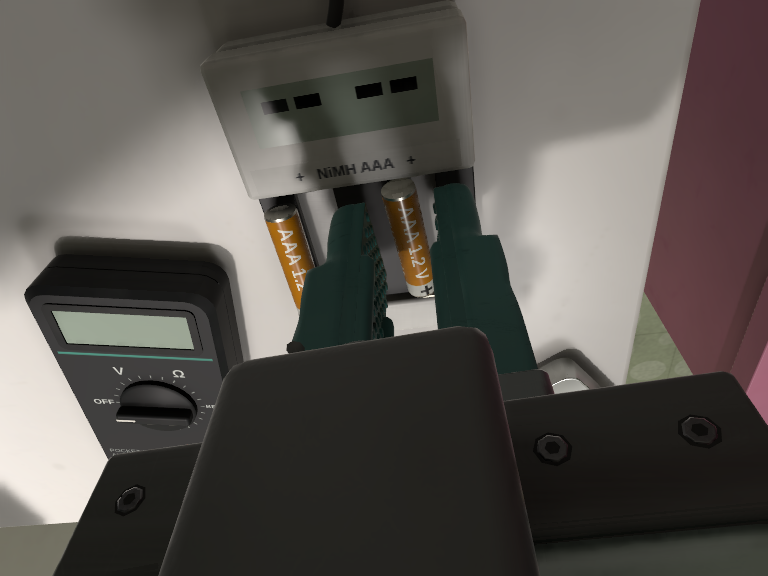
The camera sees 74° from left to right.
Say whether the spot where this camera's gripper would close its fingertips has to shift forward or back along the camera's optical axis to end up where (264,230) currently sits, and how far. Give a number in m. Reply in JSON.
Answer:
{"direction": "forward", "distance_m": 0.030}

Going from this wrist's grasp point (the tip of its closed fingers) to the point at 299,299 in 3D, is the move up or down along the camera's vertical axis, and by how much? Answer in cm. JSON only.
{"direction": "down", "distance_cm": 2.1}

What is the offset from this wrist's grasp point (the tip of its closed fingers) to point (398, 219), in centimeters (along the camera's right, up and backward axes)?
(-0.3, 0.3, 0.5)

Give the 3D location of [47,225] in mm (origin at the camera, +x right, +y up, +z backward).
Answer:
(-124, 23, -188)

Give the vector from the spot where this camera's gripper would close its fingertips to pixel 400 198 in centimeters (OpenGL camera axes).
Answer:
(-0.3, 0.9, 1.1)

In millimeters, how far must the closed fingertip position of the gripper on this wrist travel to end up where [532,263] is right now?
63

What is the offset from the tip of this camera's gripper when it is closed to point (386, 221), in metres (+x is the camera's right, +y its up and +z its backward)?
(-0.007, 0.005, -0.009)

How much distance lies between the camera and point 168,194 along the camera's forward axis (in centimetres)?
17.9

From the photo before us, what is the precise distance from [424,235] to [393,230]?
10 mm

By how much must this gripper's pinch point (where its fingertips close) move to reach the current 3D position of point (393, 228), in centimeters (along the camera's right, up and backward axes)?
(-0.5, 0.1, 0.1)

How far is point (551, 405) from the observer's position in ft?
0.232

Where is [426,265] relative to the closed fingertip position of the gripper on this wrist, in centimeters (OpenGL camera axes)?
(0.6, -1.0, -0.9)

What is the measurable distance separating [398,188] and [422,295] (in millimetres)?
42

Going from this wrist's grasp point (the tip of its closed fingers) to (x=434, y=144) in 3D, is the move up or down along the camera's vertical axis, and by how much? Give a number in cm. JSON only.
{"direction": "up", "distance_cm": 2.3}

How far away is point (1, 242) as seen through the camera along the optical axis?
193 millimetres

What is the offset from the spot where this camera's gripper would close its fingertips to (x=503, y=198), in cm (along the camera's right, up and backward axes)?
(3.4, 1.4, -2.0)

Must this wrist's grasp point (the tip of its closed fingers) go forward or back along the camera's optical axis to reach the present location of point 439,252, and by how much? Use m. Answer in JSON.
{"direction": "back", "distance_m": 0.035}

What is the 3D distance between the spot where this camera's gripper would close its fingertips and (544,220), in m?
0.057

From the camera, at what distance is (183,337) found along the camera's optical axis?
0.621 ft
